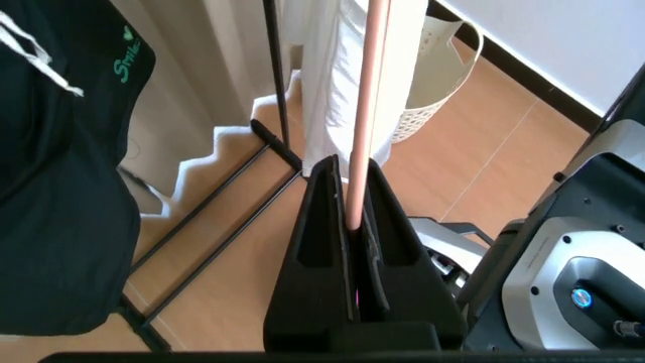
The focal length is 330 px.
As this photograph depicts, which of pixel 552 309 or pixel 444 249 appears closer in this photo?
pixel 552 309

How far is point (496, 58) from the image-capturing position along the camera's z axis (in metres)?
1.518

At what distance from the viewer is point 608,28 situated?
116.7cm

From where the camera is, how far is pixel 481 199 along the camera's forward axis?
1333 millimetres

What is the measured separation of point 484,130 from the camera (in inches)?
56.46

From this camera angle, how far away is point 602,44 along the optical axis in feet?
3.985

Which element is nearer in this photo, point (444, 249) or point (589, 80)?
point (444, 249)

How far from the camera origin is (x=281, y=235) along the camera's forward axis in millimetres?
1207

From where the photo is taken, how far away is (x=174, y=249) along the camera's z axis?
1.176 m

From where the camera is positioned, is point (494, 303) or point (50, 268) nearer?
point (494, 303)

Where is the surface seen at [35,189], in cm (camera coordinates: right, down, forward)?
(-33.1, 0.8, 38.2)

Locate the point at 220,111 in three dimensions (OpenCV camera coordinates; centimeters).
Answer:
(-34.4, -24.8, 115.0)

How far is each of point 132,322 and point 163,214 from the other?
0.372m

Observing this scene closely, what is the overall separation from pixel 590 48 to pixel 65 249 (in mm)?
1714

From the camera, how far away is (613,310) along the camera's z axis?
31.5 cm

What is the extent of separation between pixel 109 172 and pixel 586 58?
1.655 meters

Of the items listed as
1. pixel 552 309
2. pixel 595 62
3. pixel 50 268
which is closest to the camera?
pixel 552 309

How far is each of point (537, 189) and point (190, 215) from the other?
139.0cm

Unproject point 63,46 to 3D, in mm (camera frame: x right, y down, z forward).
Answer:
(-341, -181, 437)

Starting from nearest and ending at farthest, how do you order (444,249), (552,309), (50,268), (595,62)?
(552,309)
(50,268)
(444,249)
(595,62)

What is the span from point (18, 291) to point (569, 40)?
175.1cm

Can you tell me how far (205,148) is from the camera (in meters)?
1.147

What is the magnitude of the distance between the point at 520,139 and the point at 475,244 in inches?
27.74
